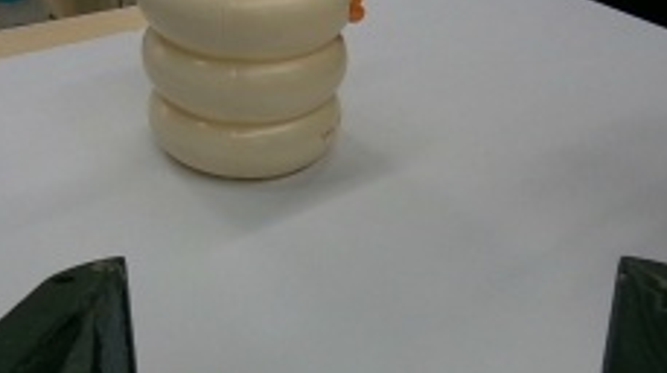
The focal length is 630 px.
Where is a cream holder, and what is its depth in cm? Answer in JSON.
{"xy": [246, 45], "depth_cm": 27.3}
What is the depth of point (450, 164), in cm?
35.5
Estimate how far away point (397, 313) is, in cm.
26.4
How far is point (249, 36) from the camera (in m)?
0.270
